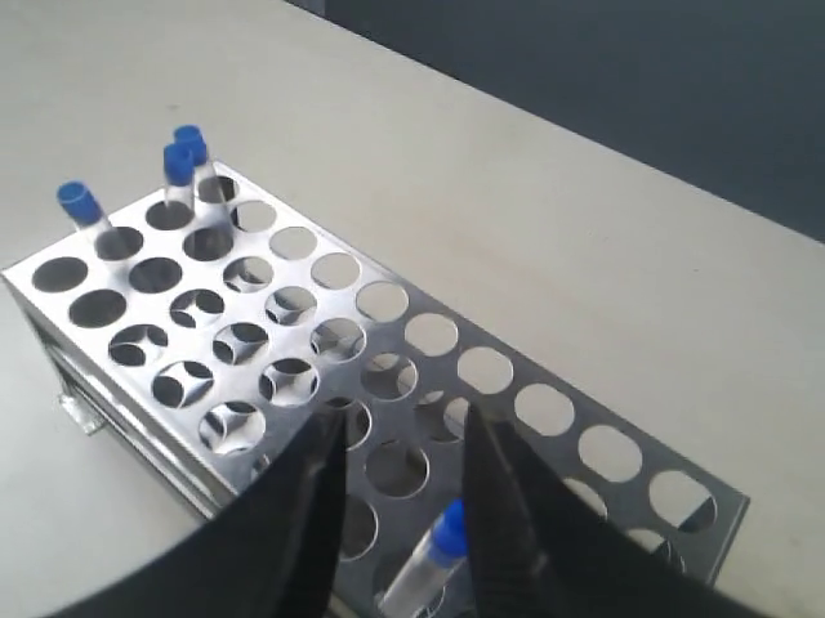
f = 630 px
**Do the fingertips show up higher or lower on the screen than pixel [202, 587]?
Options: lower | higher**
higher

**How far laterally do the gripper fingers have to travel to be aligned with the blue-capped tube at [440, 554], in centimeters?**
right: 0.8 cm

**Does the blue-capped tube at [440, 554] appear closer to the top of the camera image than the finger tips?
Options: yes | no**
no

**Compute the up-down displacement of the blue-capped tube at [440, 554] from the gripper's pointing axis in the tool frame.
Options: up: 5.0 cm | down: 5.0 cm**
down: 5.0 cm

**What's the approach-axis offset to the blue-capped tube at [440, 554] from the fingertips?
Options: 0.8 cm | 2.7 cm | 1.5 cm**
2.7 cm

